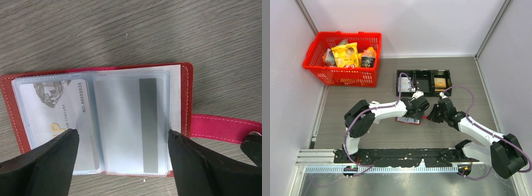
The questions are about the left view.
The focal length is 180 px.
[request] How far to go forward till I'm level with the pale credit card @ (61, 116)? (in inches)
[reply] 0.6 in
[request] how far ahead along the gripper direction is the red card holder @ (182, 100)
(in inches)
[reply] 0.6 in
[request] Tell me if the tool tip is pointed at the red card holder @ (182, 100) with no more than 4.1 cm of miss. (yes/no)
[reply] No
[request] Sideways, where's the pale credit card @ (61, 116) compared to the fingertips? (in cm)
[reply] Left by 5.1 cm
